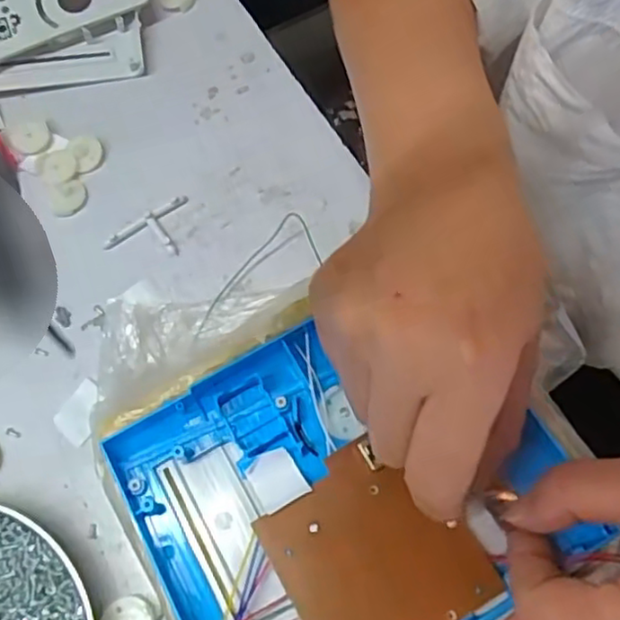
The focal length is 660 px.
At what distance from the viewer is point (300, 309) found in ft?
0.989

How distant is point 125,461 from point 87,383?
0.063 m

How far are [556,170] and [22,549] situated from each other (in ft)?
0.949

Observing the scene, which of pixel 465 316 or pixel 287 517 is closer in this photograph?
pixel 465 316

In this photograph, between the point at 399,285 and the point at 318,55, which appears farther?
the point at 318,55

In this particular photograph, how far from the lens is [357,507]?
0.276 meters

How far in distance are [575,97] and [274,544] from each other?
22.1 centimetres

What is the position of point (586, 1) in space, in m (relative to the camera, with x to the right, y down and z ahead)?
(0.117, -0.131, 0.281)

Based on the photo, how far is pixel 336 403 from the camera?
298 millimetres

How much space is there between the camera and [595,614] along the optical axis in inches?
8.71

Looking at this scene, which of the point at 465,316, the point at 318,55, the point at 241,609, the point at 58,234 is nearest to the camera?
the point at 465,316

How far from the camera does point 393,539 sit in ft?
0.898

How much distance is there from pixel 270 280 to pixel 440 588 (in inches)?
6.37

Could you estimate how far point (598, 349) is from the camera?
348 mm

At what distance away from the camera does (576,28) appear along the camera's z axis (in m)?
0.293

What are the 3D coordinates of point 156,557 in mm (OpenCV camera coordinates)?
(-63, 99, 274)

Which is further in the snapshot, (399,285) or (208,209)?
(208,209)

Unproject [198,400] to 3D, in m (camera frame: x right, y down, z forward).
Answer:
(-0.049, 0.039, 0.291)

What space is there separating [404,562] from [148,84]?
30.1 cm

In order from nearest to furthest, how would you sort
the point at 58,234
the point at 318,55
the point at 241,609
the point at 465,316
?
the point at 465,316, the point at 241,609, the point at 58,234, the point at 318,55

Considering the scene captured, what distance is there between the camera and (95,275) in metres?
0.350

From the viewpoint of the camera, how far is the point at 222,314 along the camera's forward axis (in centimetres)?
33.9

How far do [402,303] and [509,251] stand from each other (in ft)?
0.138
